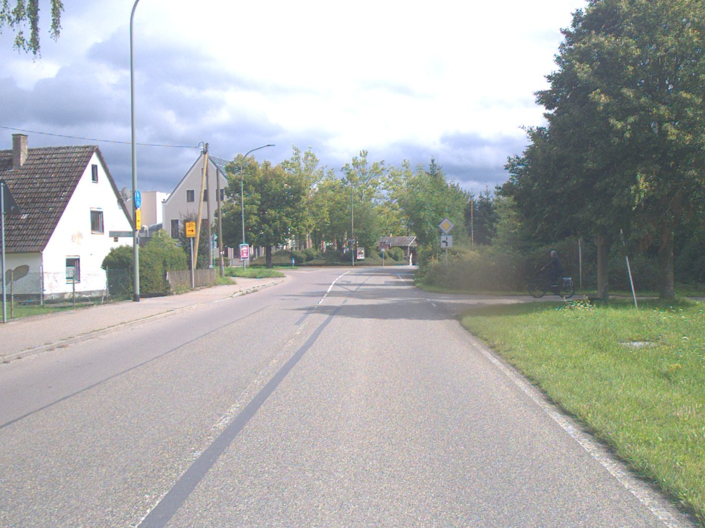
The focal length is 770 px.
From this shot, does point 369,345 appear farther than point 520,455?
Yes

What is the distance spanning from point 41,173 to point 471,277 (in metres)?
22.4

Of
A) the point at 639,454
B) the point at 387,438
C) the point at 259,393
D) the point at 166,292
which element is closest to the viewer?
the point at 639,454

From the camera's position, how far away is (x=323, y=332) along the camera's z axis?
1682 cm

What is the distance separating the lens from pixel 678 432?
6.53m

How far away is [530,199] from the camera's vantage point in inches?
921

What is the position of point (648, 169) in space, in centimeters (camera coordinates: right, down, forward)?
(762, -232, 1947)

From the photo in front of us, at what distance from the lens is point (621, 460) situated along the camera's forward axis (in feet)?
19.3

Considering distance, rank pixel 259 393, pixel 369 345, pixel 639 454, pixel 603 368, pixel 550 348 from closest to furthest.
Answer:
1. pixel 639 454
2. pixel 259 393
3. pixel 603 368
4. pixel 550 348
5. pixel 369 345

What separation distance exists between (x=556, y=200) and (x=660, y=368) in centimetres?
1455

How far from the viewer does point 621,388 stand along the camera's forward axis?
859 cm

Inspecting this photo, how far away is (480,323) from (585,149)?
6.89 m

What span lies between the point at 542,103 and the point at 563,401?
15.9 m

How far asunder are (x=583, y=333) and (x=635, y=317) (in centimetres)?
256

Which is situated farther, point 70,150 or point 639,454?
point 70,150

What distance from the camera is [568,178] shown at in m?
22.9

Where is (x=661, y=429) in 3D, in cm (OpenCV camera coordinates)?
(268, 137, 657)

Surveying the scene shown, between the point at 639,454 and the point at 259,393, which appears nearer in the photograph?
the point at 639,454

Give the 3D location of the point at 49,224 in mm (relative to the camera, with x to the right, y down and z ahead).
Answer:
(-14384, -1797, 37514)

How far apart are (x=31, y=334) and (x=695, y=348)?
1194 cm

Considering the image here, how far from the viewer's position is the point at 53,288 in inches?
1464

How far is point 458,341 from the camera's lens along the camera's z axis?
1472 cm

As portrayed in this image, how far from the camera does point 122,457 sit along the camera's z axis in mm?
6199
